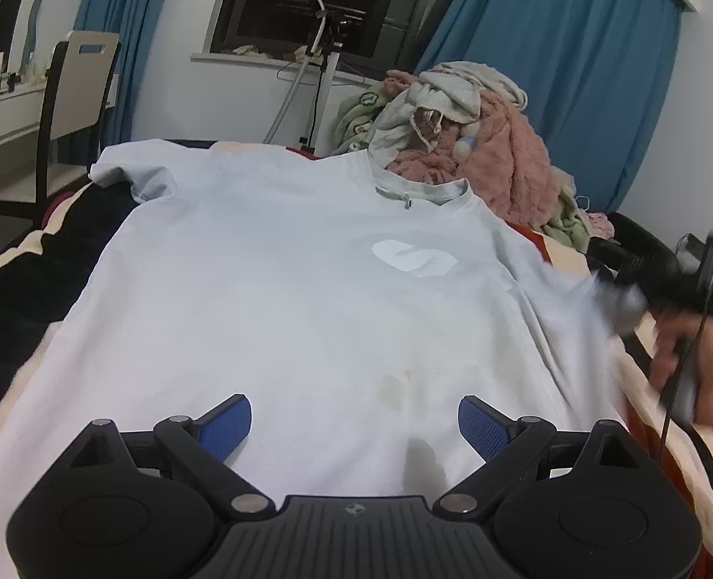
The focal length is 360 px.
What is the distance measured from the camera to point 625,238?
1.506 metres

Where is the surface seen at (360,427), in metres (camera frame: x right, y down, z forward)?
(0.002, 0.075, 0.183)

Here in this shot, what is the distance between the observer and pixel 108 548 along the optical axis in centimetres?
3.6

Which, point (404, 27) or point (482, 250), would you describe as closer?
point (482, 250)

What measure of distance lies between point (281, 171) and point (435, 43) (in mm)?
1343

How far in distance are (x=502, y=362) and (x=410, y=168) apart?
3.297ft

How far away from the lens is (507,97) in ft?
3.660

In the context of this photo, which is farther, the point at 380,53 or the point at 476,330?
the point at 380,53

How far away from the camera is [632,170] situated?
61.72 inches

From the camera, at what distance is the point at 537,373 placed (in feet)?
0.894

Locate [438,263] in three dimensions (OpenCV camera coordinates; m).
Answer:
(0.093, -0.030, 0.394)

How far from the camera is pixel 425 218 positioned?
0.506 meters

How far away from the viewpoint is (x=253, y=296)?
0.255 m

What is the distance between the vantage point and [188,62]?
1309 mm

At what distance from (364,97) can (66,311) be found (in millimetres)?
1370

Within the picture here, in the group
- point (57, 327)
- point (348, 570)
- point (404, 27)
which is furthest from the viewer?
point (404, 27)

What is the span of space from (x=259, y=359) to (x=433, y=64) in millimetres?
1603
